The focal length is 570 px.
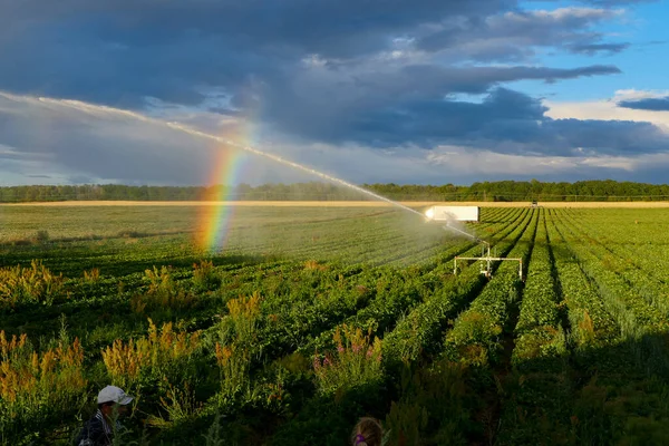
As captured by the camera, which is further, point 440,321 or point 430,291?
point 430,291

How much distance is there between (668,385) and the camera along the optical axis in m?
9.77

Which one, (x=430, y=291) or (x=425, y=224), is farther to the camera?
(x=425, y=224)

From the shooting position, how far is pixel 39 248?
38.0 meters

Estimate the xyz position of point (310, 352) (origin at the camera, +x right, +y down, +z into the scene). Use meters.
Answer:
(-0.48, 2.62, 11.60)

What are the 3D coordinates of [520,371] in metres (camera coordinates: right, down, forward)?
(3.51, 2.81, 10.86)

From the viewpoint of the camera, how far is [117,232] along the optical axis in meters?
54.4

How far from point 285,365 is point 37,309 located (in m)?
10.3

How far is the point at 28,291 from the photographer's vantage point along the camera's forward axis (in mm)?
17875

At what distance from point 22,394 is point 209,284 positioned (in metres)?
13.7

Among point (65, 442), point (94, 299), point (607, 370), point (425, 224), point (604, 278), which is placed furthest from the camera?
point (425, 224)

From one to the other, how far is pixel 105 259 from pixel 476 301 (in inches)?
812

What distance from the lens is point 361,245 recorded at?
40.2m

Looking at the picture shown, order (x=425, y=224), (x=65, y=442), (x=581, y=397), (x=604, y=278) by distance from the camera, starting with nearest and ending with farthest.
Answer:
(x=65, y=442), (x=581, y=397), (x=604, y=278), (x=425, y=224)

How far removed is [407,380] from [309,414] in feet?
6.34

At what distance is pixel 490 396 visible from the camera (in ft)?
33.0

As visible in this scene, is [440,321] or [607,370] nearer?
[607,370]

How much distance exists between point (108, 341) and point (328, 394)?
6347 mm

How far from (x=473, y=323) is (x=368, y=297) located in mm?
5445

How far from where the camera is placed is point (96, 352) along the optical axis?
1209 cm

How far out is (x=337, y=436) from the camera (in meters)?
7.53

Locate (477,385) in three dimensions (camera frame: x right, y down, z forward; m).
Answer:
(2.53, 2.87, 10.16)

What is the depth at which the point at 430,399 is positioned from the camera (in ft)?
28.8
